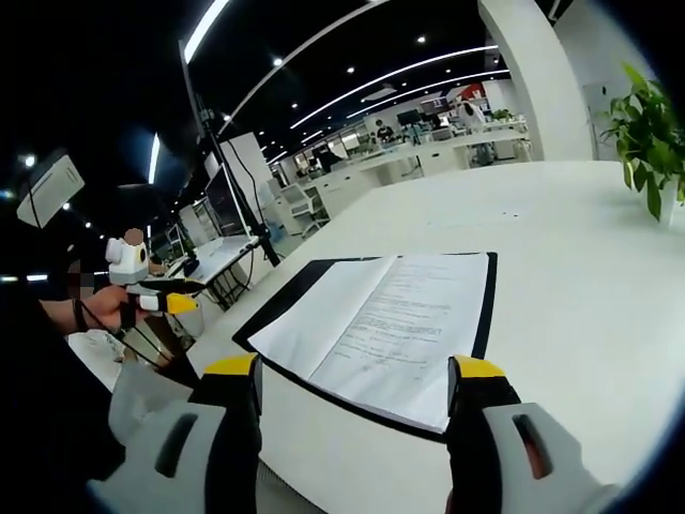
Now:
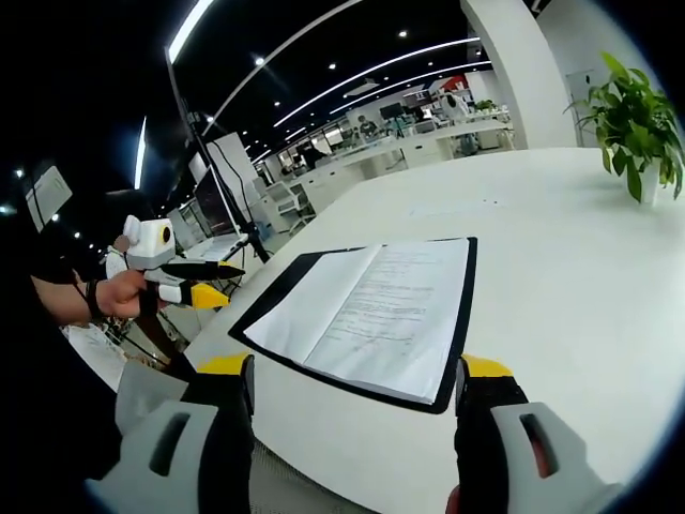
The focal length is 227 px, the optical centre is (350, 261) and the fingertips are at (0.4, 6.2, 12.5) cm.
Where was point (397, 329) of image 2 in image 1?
[411, 350]
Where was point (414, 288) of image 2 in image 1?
[430, 306]
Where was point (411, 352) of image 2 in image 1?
[426, 376]
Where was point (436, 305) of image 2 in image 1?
[452, 326]
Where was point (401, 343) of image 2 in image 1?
[415, 366]
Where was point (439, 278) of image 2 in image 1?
[456, 296]
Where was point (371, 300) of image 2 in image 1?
[384, 316]
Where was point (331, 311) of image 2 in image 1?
[341, 323]
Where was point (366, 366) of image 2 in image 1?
[376, 389]
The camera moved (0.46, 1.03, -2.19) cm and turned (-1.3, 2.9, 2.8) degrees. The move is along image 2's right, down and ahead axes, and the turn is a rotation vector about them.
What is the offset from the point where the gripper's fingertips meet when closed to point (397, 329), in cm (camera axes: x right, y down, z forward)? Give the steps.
In image 1: (411, 350)
Lens distortion: too large to triangulate
Estimated depth ≈ 28.1 cm
Right of the camera ≈ 6.1 cm
Down from the camera ≈ 8.8 cm
Offset = (right, down, depth) - fingertips = (6.1, 8.8, 28.1) - (0.4, 6.2, 12.5) = (5.7, 2.6, 15.6) cm
Between the fingers? no
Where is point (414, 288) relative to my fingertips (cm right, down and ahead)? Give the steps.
In image 1: (430, 306)
Lens distortion: small
With the camera's turn undone = (430, 306) rotated by (1.3, -2.9, -2.8) degrees = (419, 296)
Disparity in y = 296 - 288 = 8 px, too small to triangulate
Estimated depth ≈ 33.5 cm
Right of the camera ≈ 9.8 cm
Down from the camera ≈ 4.1 cm
Offset = (right, down, depth) - fingertips = (9.8, 4.1, 33.5) - (0.4, 6.2, 12.5) = (9.4, -2.1, 21.0) cm
Between the fingers? no
